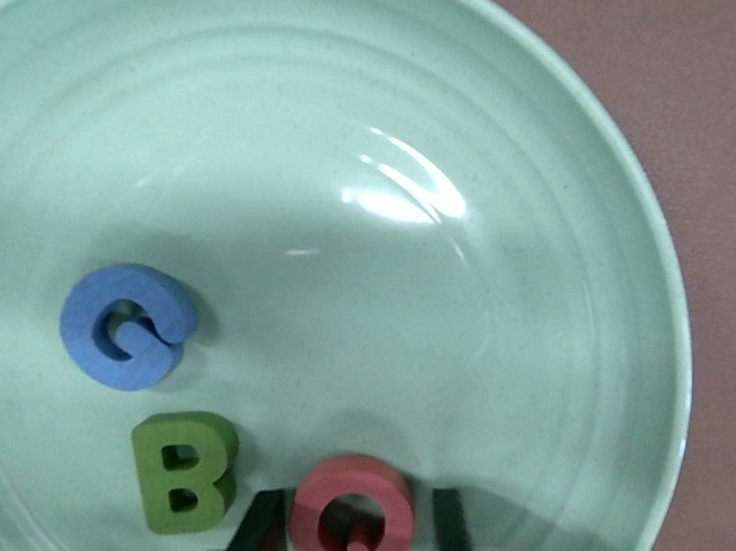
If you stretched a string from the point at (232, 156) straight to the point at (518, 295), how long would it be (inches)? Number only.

3.1

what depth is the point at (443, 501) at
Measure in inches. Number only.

5.6

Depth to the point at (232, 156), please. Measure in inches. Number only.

5.9

